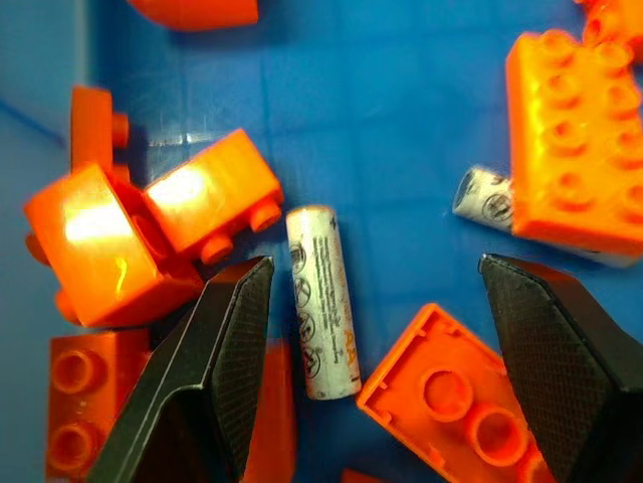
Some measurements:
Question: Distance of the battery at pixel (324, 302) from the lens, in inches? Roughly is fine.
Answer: Approximately 4 in

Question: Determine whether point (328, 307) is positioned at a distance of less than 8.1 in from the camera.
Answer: Yep

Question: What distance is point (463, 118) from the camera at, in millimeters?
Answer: Approximately 124 mm

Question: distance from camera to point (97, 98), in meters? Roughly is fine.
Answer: Approximately 0.11 m

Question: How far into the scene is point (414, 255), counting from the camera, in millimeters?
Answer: Approximately 116 mm

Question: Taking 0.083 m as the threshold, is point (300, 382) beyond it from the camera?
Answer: Yep

